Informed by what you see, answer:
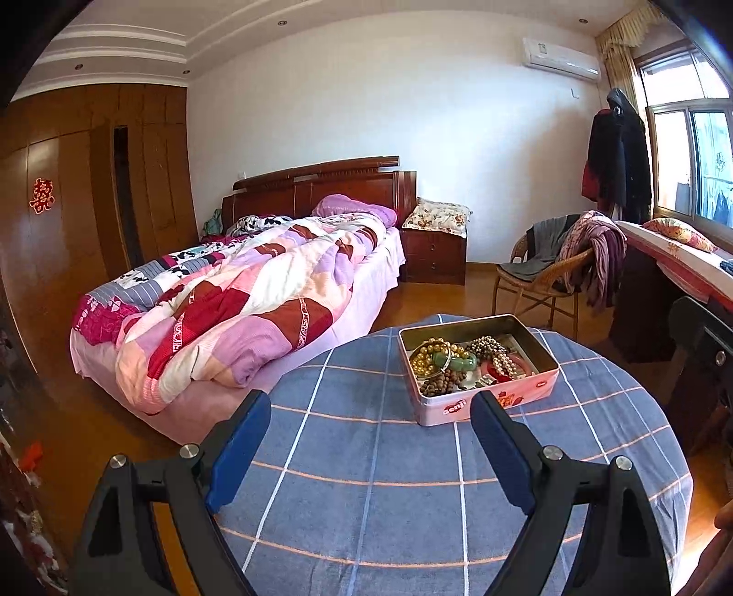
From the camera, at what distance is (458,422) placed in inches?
12.22

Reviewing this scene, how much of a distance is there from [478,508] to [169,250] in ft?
11.825

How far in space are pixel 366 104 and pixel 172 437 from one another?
2.784 m

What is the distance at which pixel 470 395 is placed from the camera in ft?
0.971

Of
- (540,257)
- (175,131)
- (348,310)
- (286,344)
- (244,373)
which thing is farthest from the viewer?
(175,131)

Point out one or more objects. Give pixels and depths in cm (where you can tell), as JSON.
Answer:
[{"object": "patchwork quilt", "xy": [238, 303], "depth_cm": 84.2}, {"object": "blue checked cloth", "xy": [348, 486], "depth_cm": 24.5}, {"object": "wicker chair", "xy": [545, 275], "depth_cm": 103.8}, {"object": "pink tin", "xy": [440, 409], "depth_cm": 29.9}, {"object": "green bangle", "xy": [456, 362]}, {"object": "gold bead bracelet", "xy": [427, 358]}]

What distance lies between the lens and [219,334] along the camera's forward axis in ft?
2.038

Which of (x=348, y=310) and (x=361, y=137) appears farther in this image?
(x=361, y=137)

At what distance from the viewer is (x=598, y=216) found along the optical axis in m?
0.895

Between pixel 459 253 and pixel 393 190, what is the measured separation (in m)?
0.755

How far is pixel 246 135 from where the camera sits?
2.402 m

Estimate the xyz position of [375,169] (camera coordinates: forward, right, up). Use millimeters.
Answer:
(2232, 52, 1276)

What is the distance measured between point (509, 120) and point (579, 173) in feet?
2.644

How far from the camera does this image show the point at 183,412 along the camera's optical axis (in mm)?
647

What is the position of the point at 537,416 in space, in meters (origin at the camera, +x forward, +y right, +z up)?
(0.295, 0.213, -0.127)

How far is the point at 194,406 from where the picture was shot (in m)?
0.628

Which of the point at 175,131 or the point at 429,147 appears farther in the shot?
the point at 175,131

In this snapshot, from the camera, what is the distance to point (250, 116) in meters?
2.294
